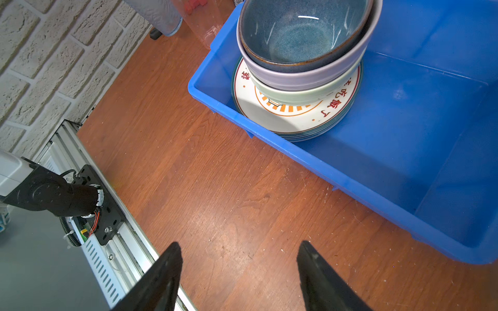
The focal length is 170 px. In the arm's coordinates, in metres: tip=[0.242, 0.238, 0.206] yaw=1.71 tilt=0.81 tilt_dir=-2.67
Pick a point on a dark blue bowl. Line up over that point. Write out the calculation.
Dark blue bowl: pixel (296, 35)
Going straight down, the gripper lands at: (277, 221)
Error right in the image: about 0.052 m
Error up in the image: about 0.238 m
Image right, in the arm's axes = (cos(yaw), sin(yaw)) = (cos(1.71), sin(1.71)) = (-0.139, 0.990)
Image up, in the arm's axes = (-sin(yaw), cos(yaw)) = (-0.990, -0.139)
Move = error right * image right + error up * image up = 0.052 * (-0.139, 0.990) + 0.238 * (-0.990, -0.139) = (-0.243, 0.018) m
Target = tip + move = (0.242, 0.238) + (-0.243, 0.018) = (-0.001, 0.256) m
Distance to move = sqrt((-0.243)^2 + 0.018^2) = 0.244 m
Lined up before the move (within 0.02 m)? 0.244 >= 0.02, so no
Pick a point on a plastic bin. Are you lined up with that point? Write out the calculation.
Plastic bin: pixel (408, 153)
Going straight down, the gripper lands at: (277, 221)
Error right in the image: about 0.186 m
Error up in the image: about 0.086 m
Image right, in the arm's axes = (cos(yaw), sin(yaw)) = (cos(1.71), sin(1.71)) = (-0.139, 0.990)
Image up, in the arm's axes = (-sin(yaw), cos(yaw)) = (-0.990, -0.139)
Move = error right * image right + error up * image up = 0.186 * (-0.139, 0.990) + 0.086 * (-0.990, -0.139) = (-0.111, 0.172) m
Target = tip + move = (0.242, 0.238) + (-0.111, 0.172) = (0.131, 0.410) m
Distance to move = sqrt((-0.111)^2 + 0.172^2) = 0.205 m
Lined up (within 0.02 m)? 0.205 >= 0.02, so no
